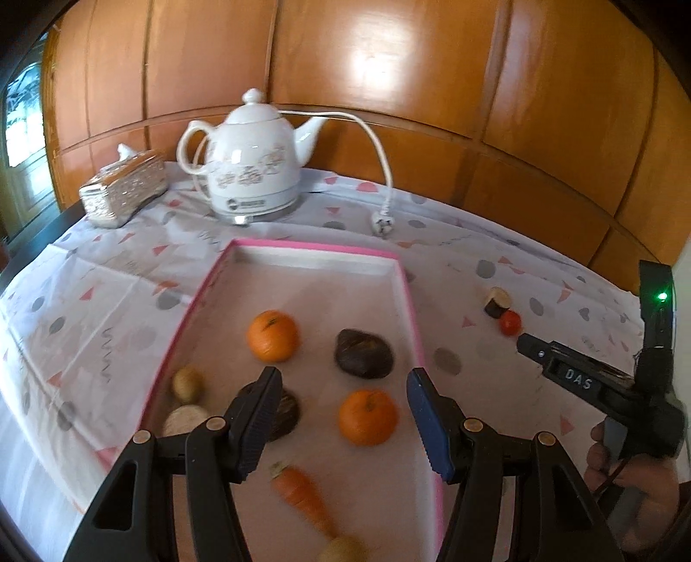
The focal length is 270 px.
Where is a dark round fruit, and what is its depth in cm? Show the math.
Pixel: (361, 354)
Endpoints: (335, 347), (393, 363)
Size in pixels = sqrt((393 - 335)^2 + (363 - 347)^2) = 60 px
Actual size: about 4.5 cm
Depth = focal length * actual size / size in pixels = 270 * 4.5 / 60 = 20.2 cm
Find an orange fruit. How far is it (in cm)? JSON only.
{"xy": [368, 416], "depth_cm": 14.7}
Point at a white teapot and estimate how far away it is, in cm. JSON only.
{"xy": [258, 154], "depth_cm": 30.0}
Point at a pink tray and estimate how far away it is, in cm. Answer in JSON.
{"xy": [382, 494], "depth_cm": 13.9}
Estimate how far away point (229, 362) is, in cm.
19.6
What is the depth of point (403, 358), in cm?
22.1
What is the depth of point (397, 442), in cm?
16.7
